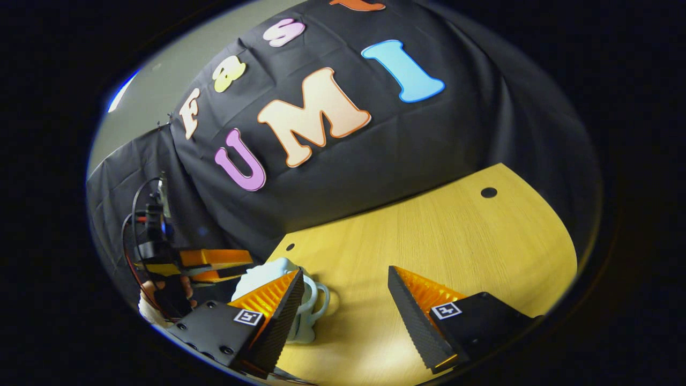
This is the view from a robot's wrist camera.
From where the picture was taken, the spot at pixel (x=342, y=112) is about 501 mm away.
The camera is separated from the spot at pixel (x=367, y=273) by 433 mm.
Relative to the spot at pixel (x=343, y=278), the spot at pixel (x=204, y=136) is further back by 178 mm.
